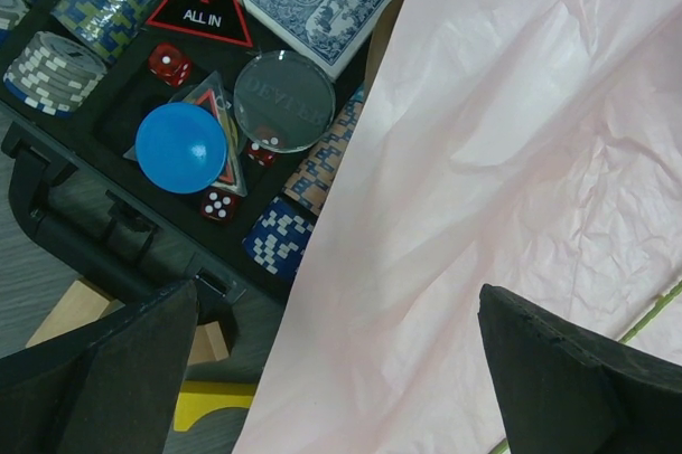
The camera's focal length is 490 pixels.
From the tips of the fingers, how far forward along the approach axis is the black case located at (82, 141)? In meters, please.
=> Roughly 0.126m ahead of the tips.
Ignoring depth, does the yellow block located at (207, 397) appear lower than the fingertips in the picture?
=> Yes.
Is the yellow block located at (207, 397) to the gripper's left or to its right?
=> Left!
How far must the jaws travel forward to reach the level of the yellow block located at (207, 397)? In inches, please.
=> 1.3in forward.
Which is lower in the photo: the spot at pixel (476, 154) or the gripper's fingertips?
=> In the photo, the gripper's fingertips appear lower than the spot at pixel (476, 154).
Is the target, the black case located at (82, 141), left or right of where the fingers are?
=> Left, no doubt.
